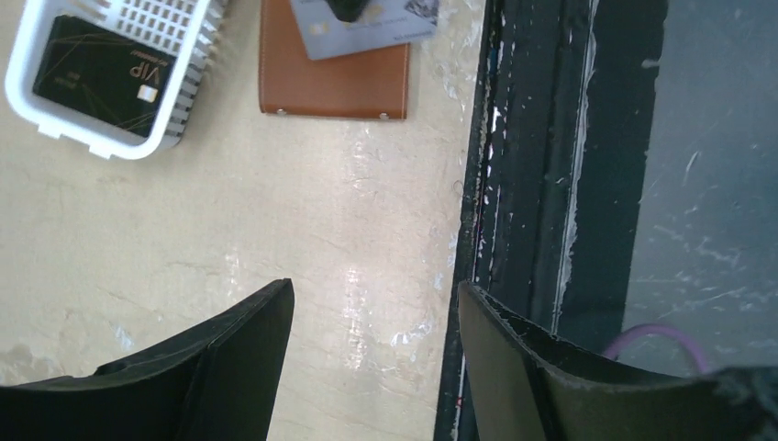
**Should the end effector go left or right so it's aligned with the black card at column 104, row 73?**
left

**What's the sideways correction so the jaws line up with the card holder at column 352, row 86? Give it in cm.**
left 2.1 centimeters

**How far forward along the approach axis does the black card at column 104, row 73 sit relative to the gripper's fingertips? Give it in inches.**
6.3 inches

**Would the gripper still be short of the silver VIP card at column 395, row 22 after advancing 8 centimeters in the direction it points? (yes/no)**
yes

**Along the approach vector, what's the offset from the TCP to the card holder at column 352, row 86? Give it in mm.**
171 millimeters

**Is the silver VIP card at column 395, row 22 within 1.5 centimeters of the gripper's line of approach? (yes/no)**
no

